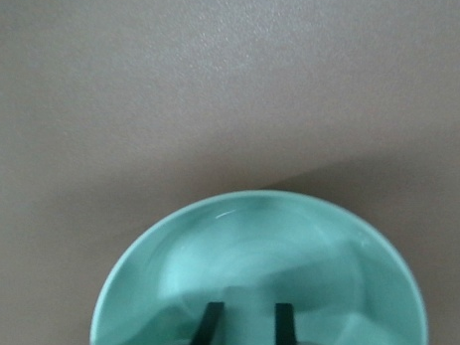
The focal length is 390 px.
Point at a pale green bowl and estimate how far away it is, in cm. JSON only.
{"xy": [251, 251], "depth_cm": 16.3}
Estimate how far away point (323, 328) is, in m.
0.17
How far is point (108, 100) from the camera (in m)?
0.16
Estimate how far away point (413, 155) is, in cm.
16.7
